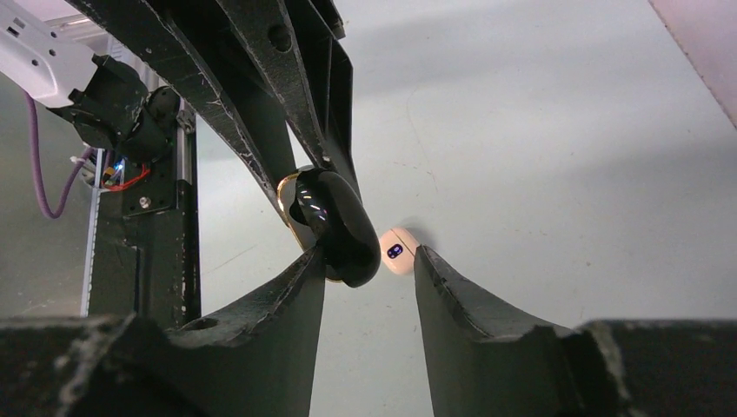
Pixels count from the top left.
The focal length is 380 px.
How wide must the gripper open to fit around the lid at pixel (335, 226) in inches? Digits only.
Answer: 1.3
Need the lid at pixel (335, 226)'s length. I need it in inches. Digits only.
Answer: 2.2
